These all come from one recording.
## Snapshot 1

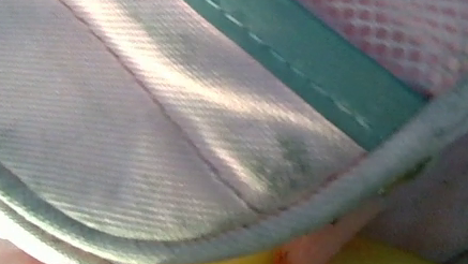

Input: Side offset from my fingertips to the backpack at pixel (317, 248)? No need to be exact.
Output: right 3 mm
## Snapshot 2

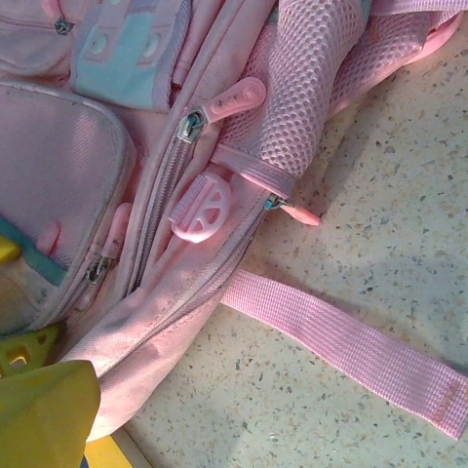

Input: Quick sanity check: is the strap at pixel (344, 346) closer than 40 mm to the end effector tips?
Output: no
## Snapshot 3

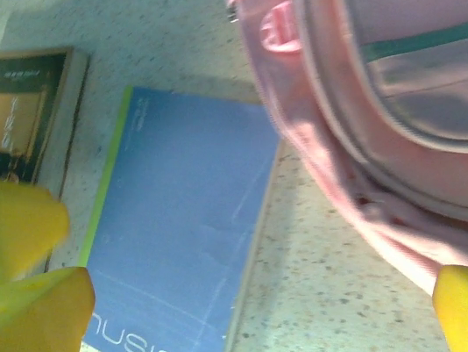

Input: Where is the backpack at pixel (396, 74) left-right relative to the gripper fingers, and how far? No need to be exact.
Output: right 59 mm
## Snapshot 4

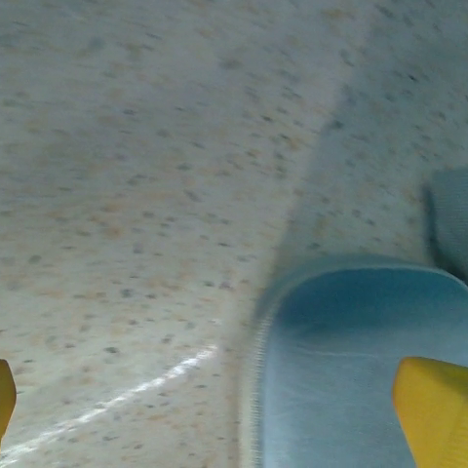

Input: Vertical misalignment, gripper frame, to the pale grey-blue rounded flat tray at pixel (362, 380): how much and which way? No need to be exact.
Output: down 34 mm
